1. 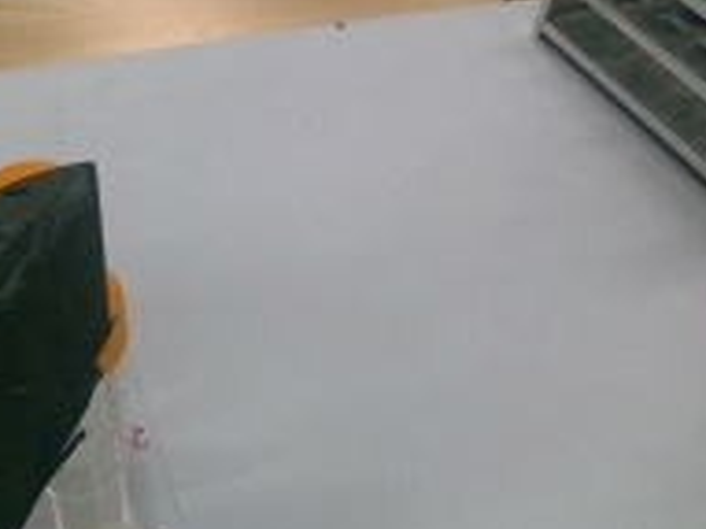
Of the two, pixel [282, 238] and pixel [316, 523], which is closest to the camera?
pixel [316, 523]
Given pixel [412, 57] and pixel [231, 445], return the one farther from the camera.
pixel [412, 57]
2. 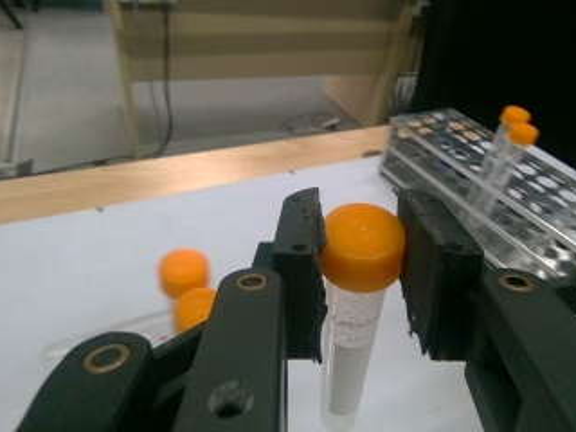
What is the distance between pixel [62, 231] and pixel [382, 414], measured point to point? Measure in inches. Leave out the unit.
12
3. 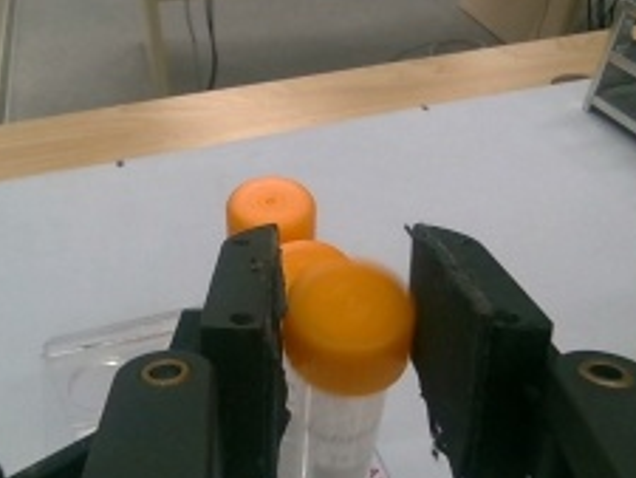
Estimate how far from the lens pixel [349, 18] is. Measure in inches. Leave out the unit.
88
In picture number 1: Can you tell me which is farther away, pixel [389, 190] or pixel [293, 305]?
pixel [389, 190]
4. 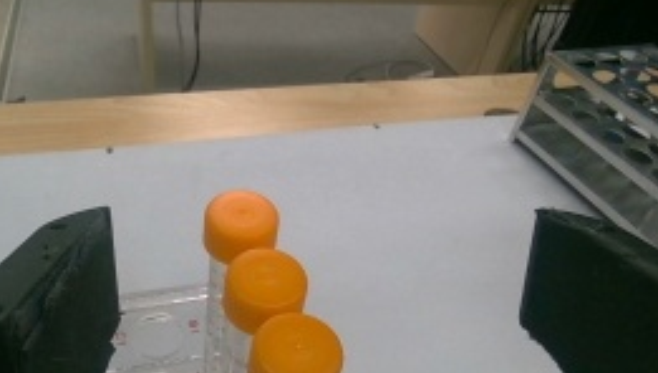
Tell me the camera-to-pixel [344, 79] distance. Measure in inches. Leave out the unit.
79
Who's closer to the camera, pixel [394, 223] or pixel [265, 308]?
pixel [265, 308]
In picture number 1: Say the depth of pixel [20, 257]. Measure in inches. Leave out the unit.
3
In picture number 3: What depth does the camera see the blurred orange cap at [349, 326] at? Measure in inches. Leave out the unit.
4
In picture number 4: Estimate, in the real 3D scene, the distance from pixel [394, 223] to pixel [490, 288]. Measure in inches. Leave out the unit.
3
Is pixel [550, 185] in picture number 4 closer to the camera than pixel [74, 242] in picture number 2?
No
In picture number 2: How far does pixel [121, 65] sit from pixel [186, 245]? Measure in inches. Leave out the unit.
51
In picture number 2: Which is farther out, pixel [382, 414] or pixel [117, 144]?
pixel [117, 144]
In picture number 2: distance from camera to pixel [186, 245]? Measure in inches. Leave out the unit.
14
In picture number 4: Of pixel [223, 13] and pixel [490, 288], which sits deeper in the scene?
pixel [223, 13]
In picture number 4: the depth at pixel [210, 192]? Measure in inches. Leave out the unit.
13
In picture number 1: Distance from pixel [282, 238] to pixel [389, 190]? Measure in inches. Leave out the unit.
2
